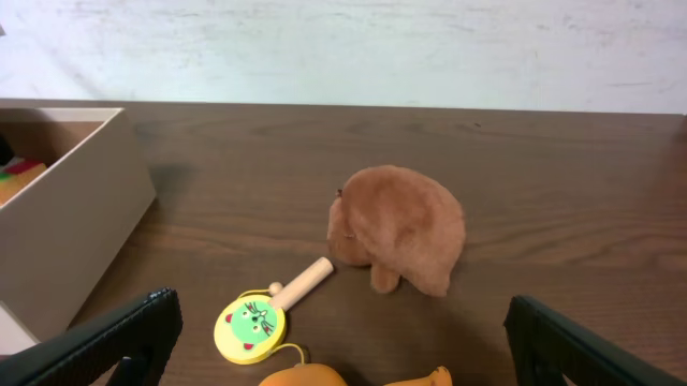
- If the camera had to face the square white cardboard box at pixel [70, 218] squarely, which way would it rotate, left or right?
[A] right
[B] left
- B
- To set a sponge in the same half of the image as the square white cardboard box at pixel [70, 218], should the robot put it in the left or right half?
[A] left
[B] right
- A
